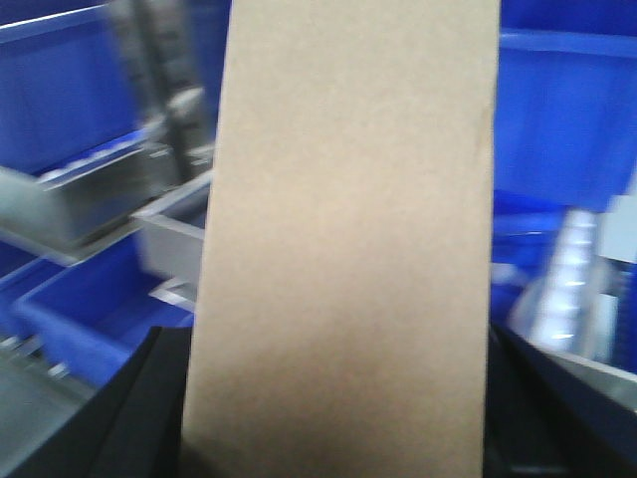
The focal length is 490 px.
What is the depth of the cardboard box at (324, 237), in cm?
8.3
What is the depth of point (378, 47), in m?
0.087
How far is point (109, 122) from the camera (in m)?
0.620
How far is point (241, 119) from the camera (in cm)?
8.6
